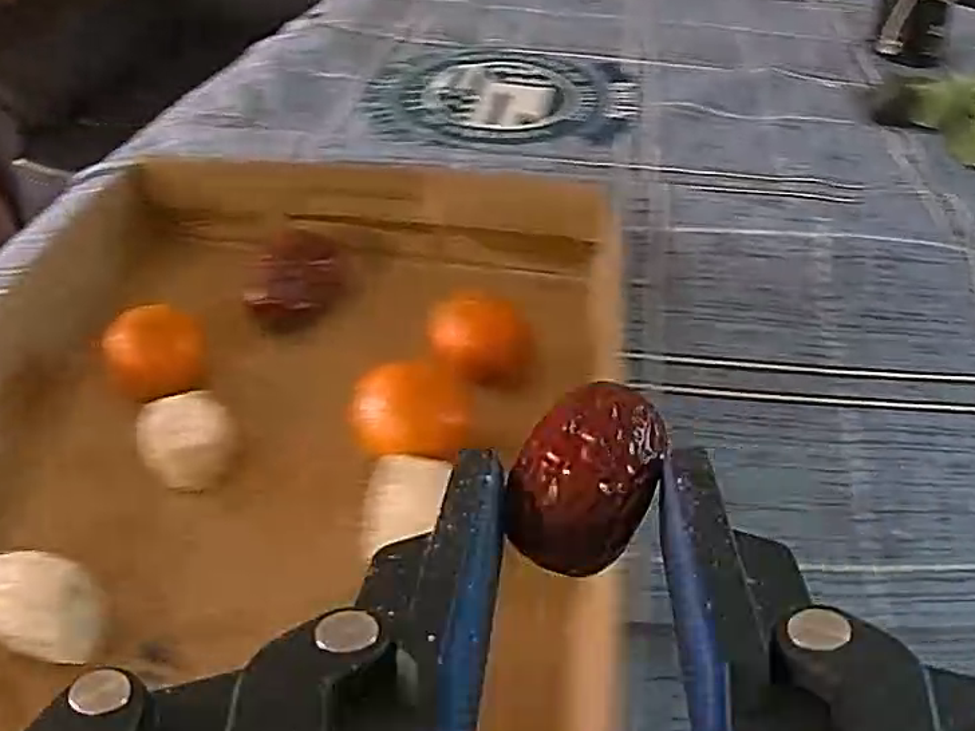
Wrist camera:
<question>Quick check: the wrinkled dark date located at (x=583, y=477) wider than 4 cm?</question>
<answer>No.</answer>
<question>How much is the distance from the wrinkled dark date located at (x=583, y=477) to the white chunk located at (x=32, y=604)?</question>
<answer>Approx. 15.4 cm.</answer>
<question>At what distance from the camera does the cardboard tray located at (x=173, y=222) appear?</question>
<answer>Approx. 32.1 cm.</answer>
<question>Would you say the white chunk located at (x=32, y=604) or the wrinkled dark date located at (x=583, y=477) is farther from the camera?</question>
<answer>The white chunk.</answer>
